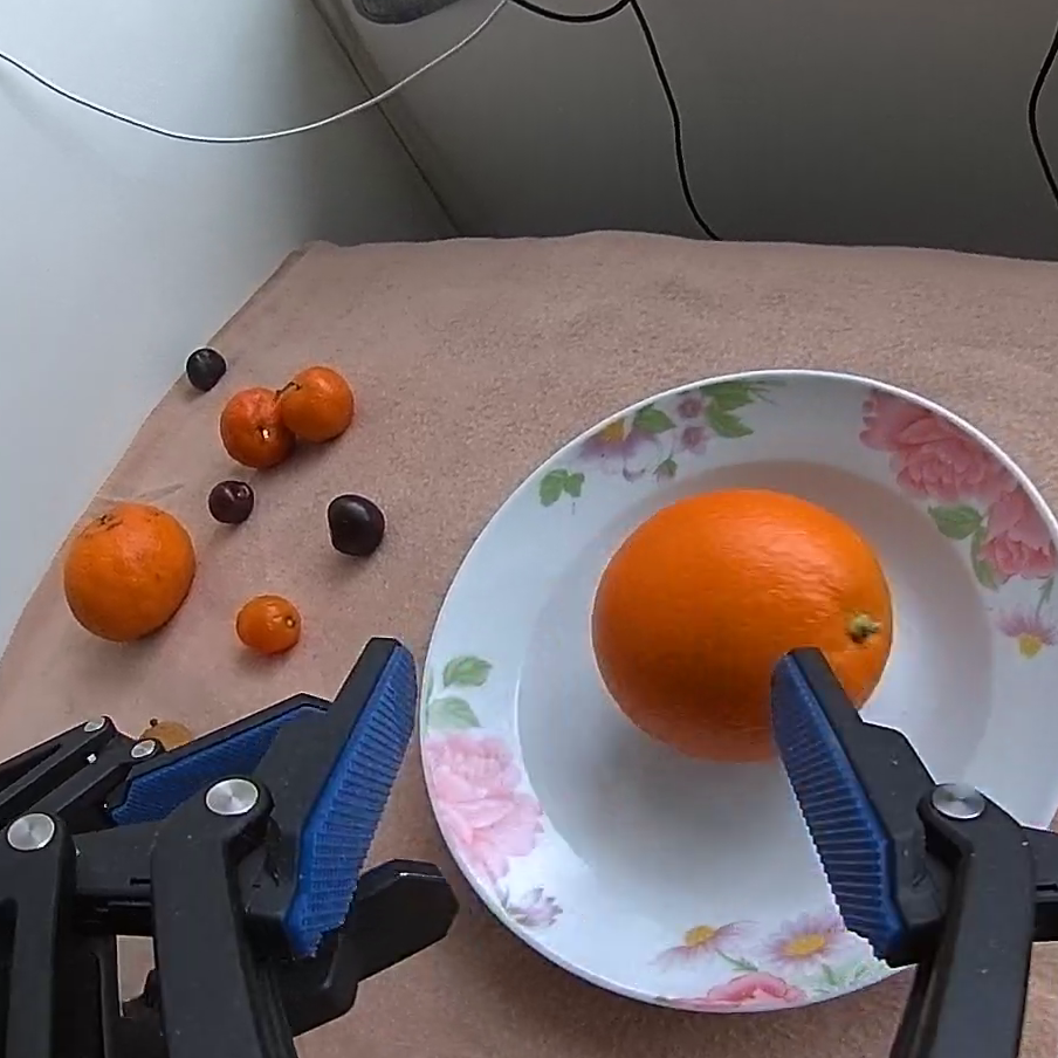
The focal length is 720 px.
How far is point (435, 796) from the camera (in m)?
0.177
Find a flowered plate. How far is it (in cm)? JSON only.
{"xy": [1025, 707], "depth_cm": 13.9}
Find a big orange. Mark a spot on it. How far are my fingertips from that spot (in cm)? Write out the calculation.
Where the fingertips would meet: at (591, 672), depth: about 12.9 cm
Big orange: at (739, 625), depth: about 13.6 cm
Ahead = object depth - fingertip depth = 13.6 - 12.9 = 0.7 cm
Right of the fingertips: about 2.9 cm
Down from the fingertips: about -0.7 cm
Straight-line distance = sqrt(ahead^2 + right^2 + down^2) = sqrt(0.7^2 + 2.9^2 + (-0.7)^2) = 3.1 cm
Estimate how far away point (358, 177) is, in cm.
54.0
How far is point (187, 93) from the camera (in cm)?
39.6
